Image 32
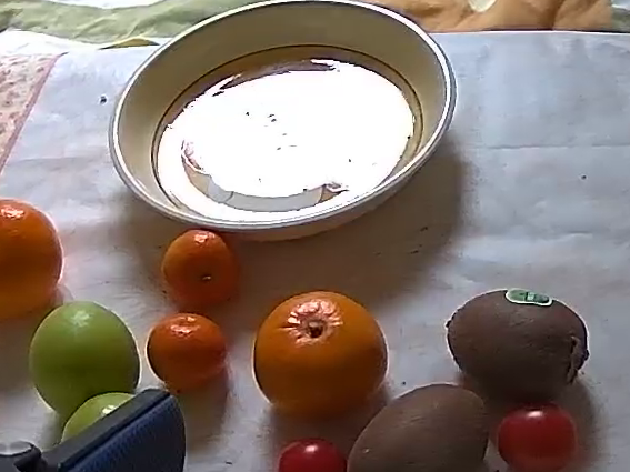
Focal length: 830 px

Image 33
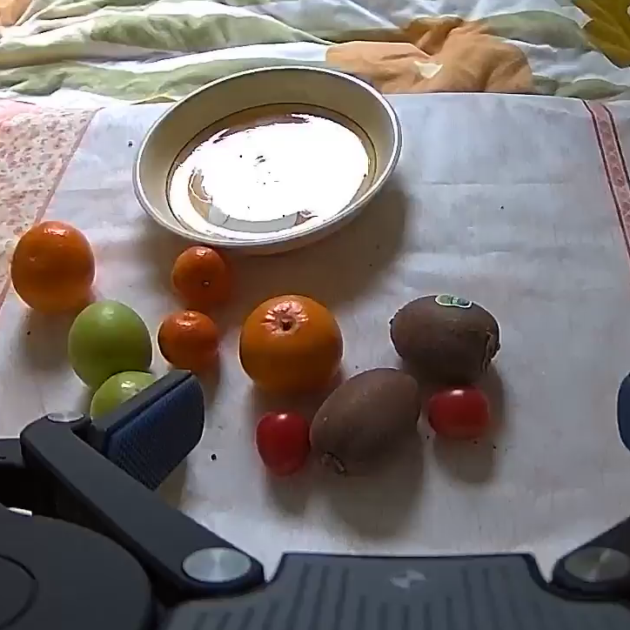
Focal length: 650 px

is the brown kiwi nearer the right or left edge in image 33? right
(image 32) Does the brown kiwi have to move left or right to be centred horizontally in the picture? left
